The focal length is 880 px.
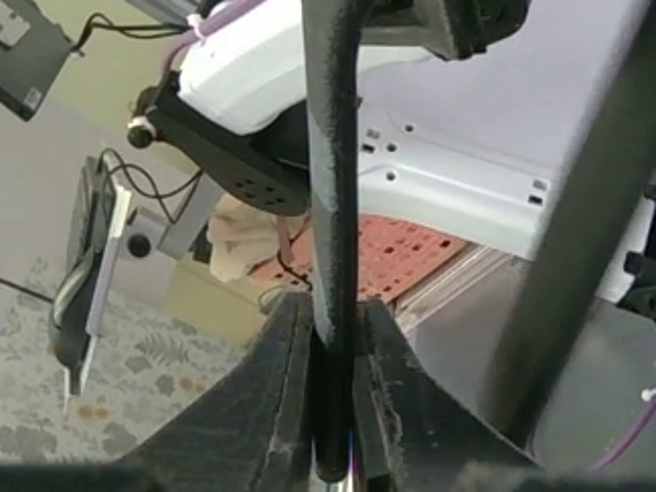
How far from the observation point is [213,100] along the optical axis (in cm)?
48.1

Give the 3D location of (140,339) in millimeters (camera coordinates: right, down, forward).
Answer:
(-494, 244, 2341)

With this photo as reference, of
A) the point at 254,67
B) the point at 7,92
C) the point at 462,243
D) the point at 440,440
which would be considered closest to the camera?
the point at 440,440

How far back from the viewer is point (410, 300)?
1.049m

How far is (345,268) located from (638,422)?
59.7cm

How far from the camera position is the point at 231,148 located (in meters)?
0.512

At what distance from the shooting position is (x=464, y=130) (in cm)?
87.9

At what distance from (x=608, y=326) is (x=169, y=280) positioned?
1955 millimetres

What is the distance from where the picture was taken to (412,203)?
0.530 metres

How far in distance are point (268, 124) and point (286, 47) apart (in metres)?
0.097

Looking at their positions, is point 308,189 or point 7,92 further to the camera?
point 7,92

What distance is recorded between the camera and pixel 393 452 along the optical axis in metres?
0.080

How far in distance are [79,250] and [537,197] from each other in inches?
16.97

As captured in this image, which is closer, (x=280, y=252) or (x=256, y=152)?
(x=256, y=152)

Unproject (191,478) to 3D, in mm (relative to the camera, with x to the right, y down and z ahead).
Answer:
(-11, 19, 72)

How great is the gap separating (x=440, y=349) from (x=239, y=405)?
884mm

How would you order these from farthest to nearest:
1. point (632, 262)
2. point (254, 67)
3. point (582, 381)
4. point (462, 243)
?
point (462, 243) → point (582, 381) → point (632, 262) → point (254, 67)

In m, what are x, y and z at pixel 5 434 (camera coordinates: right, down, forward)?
(-0.737, 0.429, 2.032)

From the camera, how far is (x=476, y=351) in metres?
0.897

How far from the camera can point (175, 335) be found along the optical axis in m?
2.403

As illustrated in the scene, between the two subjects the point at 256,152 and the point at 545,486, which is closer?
the point at 545,486

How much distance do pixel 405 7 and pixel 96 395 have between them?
2.130m

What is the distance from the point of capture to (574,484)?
1.35 inches
